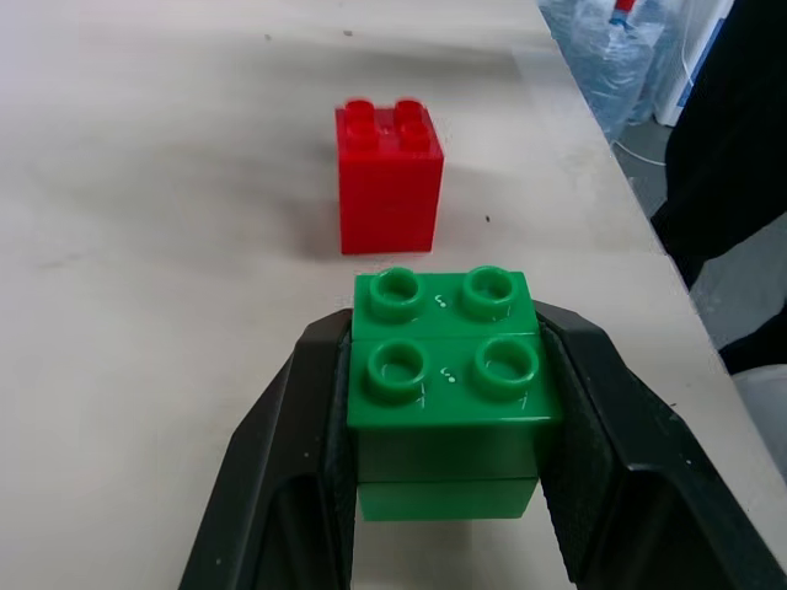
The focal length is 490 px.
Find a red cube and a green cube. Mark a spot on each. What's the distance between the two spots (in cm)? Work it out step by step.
Red cube: at (387, 171), depth ≈ 14.0 cm
Green cube: at (445, 382), depth ≈ 7.6 cm
Offset across the image ≈ 5.1 cm
Depth offset = 14.0 − 7.6 = 6.4 cm
Straight-line distance = √(offset across the image² + depth offset²) = √(5.1² + 6.4²) = 8.2 cm
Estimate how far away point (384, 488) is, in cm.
8.5
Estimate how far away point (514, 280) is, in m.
0.088
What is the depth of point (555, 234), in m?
0.173
